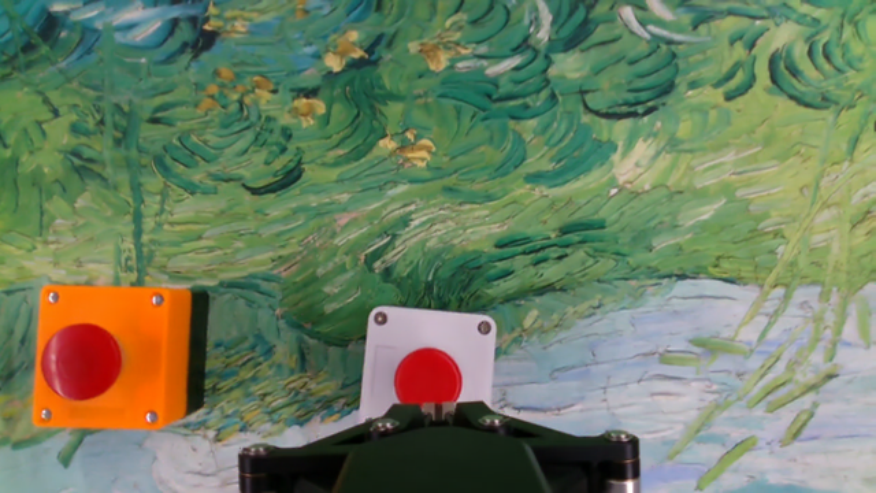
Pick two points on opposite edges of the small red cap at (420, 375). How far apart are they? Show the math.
Actual size: about 3.4 cm
Edge pixels: (394, 375), (461, 375)
Size in pixels = 461 - 394 = 67 px
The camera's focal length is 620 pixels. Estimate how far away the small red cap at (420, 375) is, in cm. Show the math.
Depth = focal length * actual size / size in pixels = 620 * 3.4 / 67 = 31.5 cm
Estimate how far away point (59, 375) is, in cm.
32.0
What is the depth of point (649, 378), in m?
0.41
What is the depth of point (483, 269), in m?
0.41
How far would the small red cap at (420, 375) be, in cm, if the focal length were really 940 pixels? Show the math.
Depth = focal length * actual size / size in pixels = 940 * 3.4 / 67 = 47.7 cm
